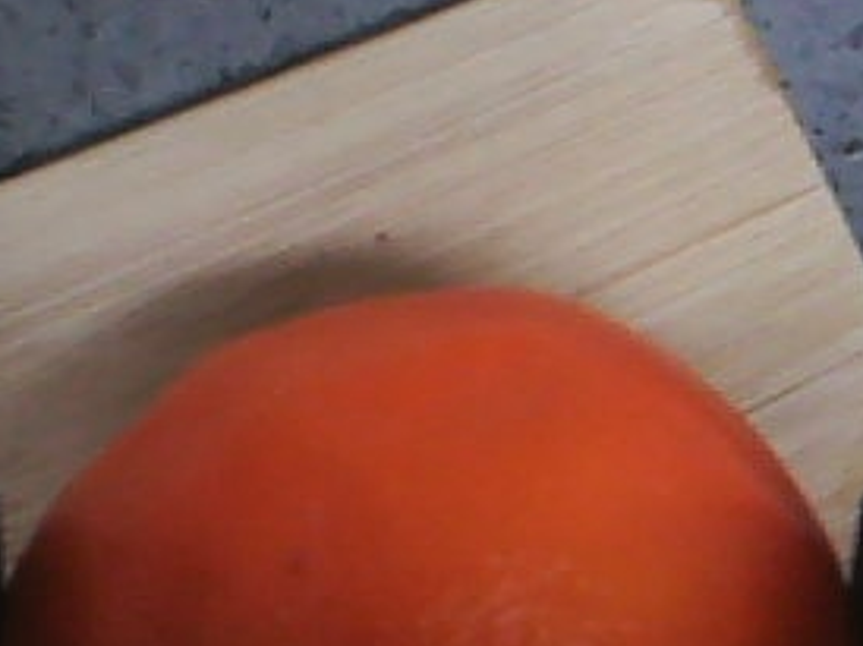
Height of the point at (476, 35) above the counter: 0.6 inches
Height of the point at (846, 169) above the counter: 0.0 inches
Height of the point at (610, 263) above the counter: 0.6 inches
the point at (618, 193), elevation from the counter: 0.6 inches
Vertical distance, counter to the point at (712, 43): 0.6 inches
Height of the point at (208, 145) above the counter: 0.6 inches
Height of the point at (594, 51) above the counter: 0.6 inches
